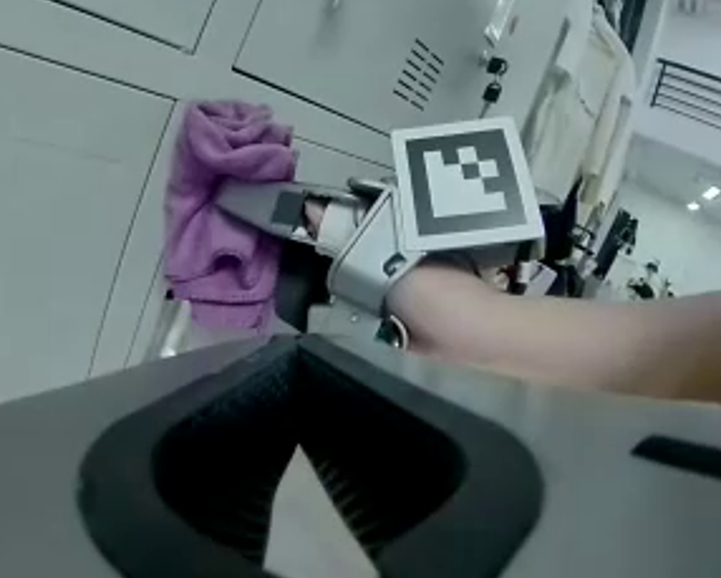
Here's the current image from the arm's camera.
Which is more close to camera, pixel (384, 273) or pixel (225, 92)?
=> Pixel (384, 273).
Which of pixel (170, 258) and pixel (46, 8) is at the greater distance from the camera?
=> Pixel (170, 258).
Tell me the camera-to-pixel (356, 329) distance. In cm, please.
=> About 20.6cm.
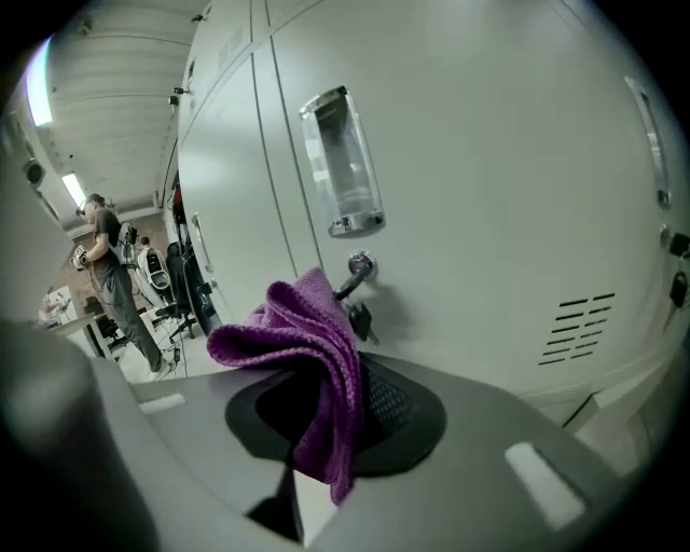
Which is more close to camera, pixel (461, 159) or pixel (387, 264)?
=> Pixel (461, 159).
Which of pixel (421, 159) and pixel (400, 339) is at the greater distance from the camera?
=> Pixel (400, 339).
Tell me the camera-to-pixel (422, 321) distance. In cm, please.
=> About 11.3cm.
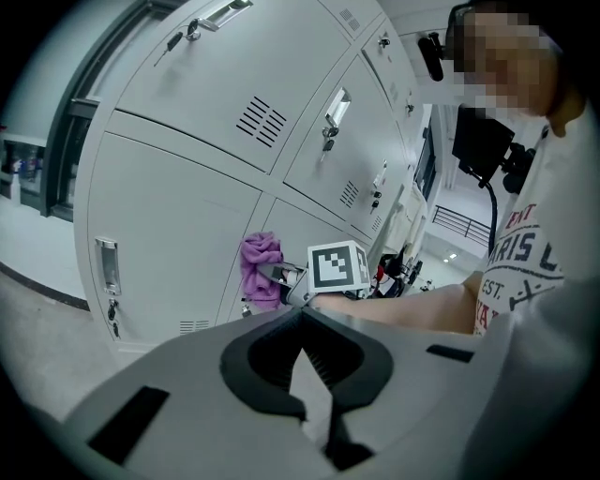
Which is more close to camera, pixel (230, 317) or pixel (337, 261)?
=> Pixel (337, 261).
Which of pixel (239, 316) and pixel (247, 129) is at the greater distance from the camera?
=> Pixel (239, 316).
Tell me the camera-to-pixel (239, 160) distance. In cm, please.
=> About 19.2cm.
